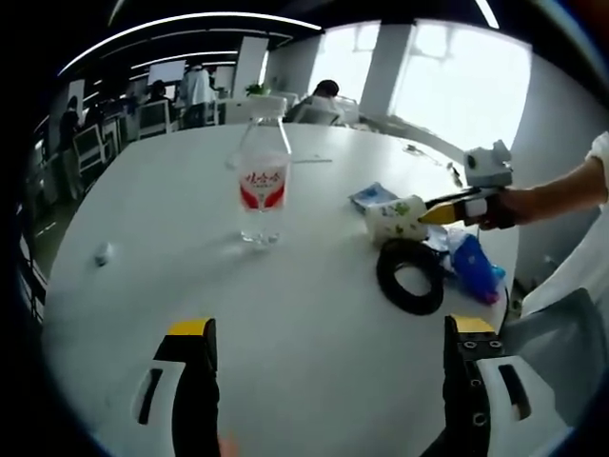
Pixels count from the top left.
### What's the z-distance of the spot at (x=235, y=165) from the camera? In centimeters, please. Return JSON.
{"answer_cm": 43.3}

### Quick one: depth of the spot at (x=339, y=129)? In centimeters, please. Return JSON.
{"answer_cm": 110.7}

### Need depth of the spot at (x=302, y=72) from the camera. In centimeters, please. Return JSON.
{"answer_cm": 363.5}

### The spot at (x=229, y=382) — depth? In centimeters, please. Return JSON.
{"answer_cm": 12.2}

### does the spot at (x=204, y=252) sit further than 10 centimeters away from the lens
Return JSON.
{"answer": true}

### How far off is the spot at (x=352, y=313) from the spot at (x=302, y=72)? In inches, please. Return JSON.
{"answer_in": 206.2}

